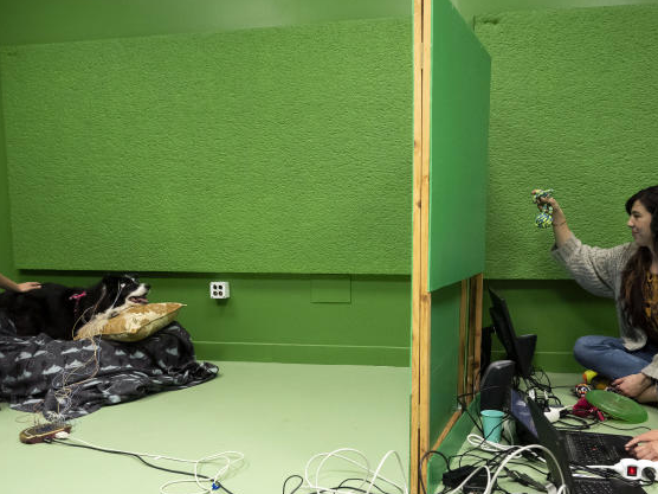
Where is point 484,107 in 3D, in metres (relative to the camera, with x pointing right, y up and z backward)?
(0.58, 0.51, -2.23)

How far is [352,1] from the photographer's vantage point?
308cm

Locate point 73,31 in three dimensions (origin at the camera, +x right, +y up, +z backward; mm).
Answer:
(-1405, 1174, -3333)

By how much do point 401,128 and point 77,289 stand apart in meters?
1.87

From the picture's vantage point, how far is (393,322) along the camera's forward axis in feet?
10.1

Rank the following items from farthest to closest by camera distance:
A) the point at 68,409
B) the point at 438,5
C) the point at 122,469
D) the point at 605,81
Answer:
the point at 605,81
the point at 68,409
the point at 122,469
the point at 438,5

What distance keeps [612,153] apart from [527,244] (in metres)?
0.58

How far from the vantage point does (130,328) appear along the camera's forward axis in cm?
264

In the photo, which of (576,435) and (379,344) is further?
(379,344)

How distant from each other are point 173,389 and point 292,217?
3.50 ft

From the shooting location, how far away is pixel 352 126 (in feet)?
10.00

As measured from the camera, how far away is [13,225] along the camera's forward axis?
3366 millimetres

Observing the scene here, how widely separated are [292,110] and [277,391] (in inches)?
56.6

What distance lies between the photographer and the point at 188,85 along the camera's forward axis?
3169 mm

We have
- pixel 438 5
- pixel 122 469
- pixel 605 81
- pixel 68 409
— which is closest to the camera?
pixel 438 5

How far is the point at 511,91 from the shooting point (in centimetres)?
292

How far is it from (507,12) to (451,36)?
1.50m

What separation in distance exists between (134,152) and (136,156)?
0.09 feet

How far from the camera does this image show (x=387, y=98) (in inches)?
118

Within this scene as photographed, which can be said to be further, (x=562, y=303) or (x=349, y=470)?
(x=562, y=303)

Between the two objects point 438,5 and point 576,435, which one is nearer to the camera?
point 438,5

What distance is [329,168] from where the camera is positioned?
3076 millimetres

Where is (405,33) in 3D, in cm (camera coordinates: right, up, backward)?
(38, 104, -298)
